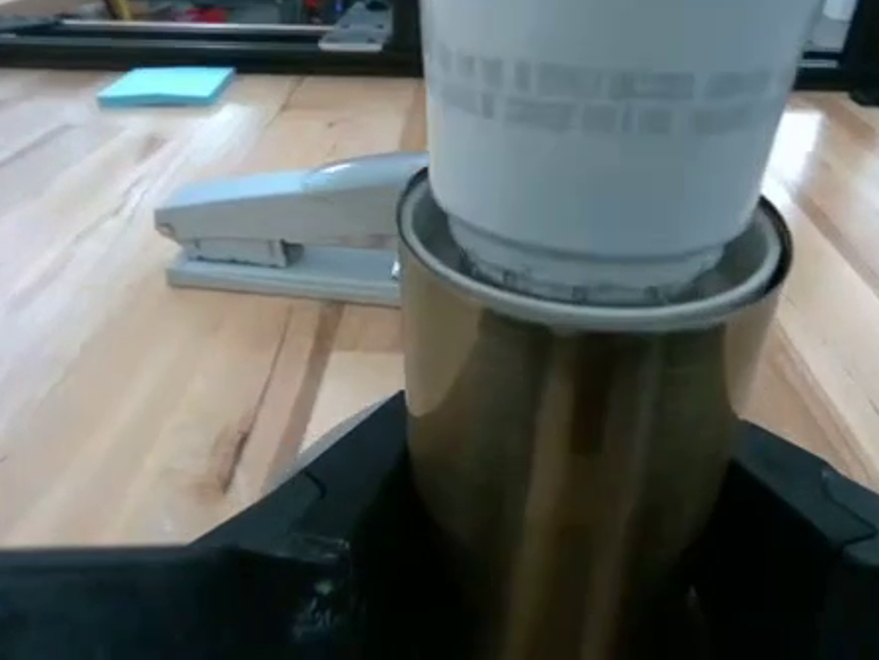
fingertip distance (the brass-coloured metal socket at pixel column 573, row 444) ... 2 in
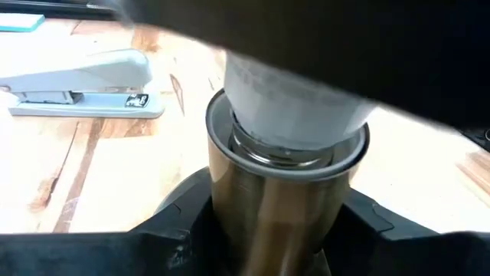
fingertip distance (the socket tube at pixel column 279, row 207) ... 2 in
